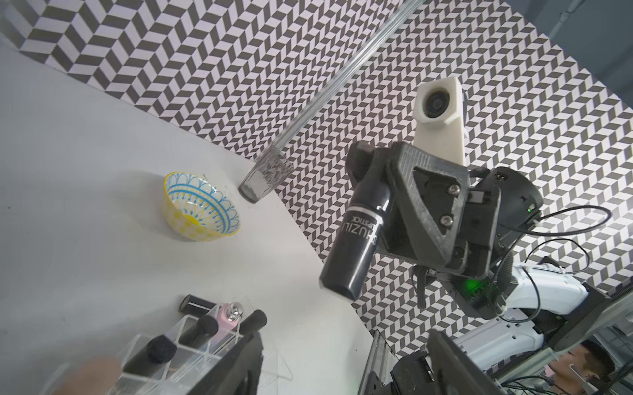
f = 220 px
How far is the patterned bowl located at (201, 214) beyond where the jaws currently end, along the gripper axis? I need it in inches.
11.1 inches.
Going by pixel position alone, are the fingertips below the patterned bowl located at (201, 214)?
Yes.
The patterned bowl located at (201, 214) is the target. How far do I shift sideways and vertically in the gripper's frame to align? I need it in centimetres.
23.6 centimetres to the left, 9.1 centimetres down.
